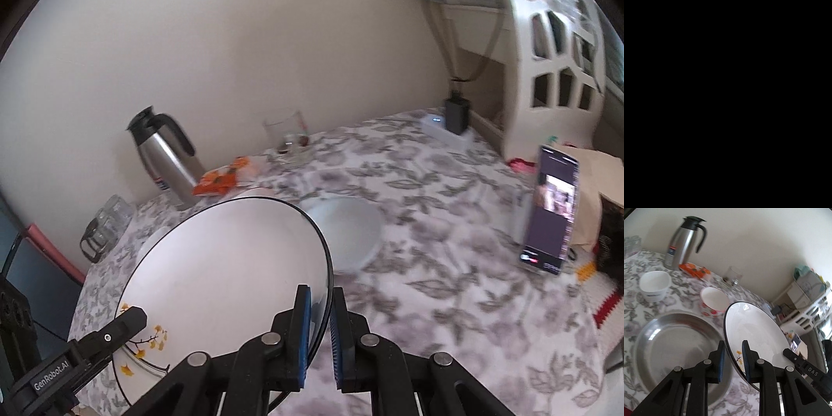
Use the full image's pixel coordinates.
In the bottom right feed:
> What distance is the plain white bowl at pixel 654,285 from the camera at, in centimetres? Don't use digits.
twenty-nine centimetres
> Am I right that the surface at 757,253 is closer to the camera than the steel thermos jug at pixel 684,243, or not?
no
> Estimate the camera's range to the large steel plate at pixel 677,345. In centimetres, please. Don't use digits.
twenty-one centimetres
> Tell me how far it is between the plain white bowl at pixel 654,285 and the steel thermos jug at pixel 684,243. In centimetres, please. Don't use digits.
twenty-two centimetres
> Is the distance from the camera to the orange packet at pixel 695,270 greater than the distance to the surface at 676,301?
yes
> What is the distance between the orange packet at pixel 695,270 and the surface at 757,253, measured point to point, in centimetres? Don't use digits.
thirty-eight centimetres
> Could you estimate how far the surface at 728,259 is from the camera, in centimetres? Don't use digits.
fifty-four centimetres
